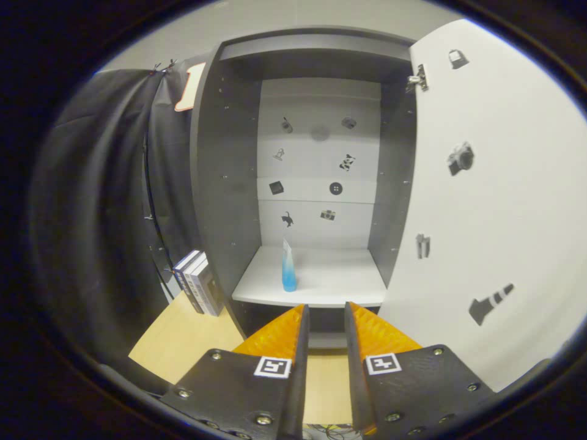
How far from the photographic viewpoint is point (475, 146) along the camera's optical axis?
4.96 inches

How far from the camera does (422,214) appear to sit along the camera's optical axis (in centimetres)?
24.7

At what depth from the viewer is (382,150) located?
1.519 ft

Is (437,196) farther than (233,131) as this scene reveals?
No

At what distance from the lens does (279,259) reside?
528 millimetres

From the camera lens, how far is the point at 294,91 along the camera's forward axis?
1.536 feet

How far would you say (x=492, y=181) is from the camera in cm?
11.0

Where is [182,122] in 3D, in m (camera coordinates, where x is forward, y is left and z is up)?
(0.636, 0.476, 0.456)

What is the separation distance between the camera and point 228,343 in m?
0.530

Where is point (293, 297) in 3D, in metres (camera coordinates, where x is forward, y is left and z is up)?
(0.378, 0.005, -0.180)

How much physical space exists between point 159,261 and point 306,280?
0.821 m

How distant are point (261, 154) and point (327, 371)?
746 millimetres

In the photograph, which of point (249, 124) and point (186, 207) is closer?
point (249, 124)

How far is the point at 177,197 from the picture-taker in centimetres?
76.6

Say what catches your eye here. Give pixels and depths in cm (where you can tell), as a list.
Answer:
- metal hinge [417,79]
- light wooden tabletop [187,342]: 50.8 cm
- tall open cabinet [224,183]: 36.5 cm
- white cabinet door [505,201]

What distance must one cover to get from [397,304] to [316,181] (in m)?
0.418

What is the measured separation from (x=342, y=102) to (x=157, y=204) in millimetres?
837

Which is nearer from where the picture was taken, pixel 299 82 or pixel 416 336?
pixel 416 336
